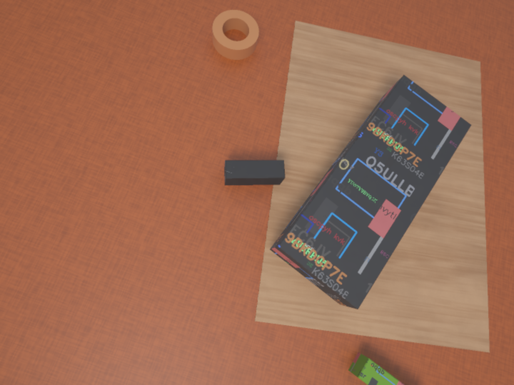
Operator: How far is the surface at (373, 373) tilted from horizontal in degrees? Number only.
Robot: 0
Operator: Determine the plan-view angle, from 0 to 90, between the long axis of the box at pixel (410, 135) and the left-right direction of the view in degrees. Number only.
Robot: 53
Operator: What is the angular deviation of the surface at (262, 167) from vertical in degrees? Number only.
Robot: 90
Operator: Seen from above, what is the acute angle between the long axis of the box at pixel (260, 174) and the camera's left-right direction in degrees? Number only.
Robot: 3
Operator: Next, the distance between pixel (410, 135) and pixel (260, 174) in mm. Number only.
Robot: 167
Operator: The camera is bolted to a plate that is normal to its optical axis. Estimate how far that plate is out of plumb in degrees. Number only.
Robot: 75
